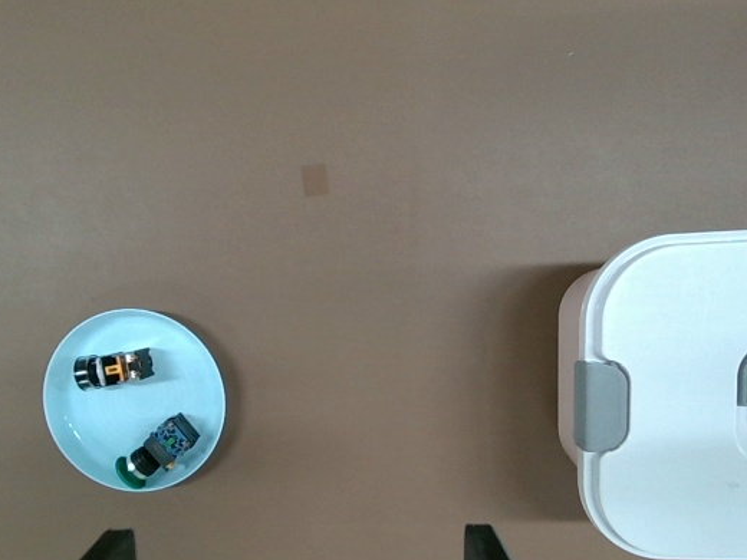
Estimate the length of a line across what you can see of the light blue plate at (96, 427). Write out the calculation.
Real size ≈ 18.6 cm
Opposite edges: (69, 335), (201, 466)
Size in the image = sqrt((201 - 69)^2 + (466 - 335)^2) = 186 px
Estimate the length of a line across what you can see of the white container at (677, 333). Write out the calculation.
Real size ≈ 23.2 cm
Opposite edges: (676, 234), (676, 557)
Size in the image = 557 - 234 = 323 px
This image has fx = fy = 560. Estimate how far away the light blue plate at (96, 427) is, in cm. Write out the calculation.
Distance = focal length * real size / size in the image = 560 * 18.6 / 186 = 56.0 cm
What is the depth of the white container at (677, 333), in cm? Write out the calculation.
Distance = focal length * real size / size in the image = 560 * 23.2 / 323 = 40.2 cm
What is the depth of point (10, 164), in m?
0.55
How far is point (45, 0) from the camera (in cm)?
53.4
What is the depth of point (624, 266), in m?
0.39
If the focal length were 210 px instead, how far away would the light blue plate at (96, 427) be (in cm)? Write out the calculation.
Distance = focal length * real size / size in the image = 210 * 18.6 / 186 = 21.0 cm
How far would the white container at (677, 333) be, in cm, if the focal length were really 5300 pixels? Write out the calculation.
Distance = focal length * real size / size in the image = 5300 * 23.2 / 323 = 380.7 cm
